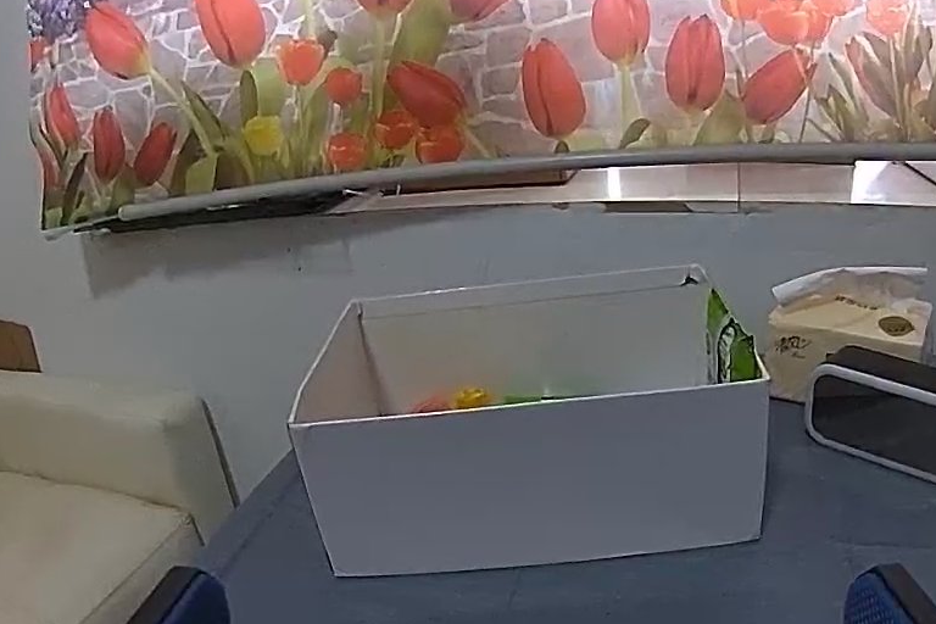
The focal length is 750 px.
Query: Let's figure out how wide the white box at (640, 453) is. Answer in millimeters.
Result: 277mm
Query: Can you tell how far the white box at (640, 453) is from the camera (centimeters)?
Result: 43.0cm
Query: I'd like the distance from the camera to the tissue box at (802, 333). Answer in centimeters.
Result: 57.8cm
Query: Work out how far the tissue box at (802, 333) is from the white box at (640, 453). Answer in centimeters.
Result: 22.8cm
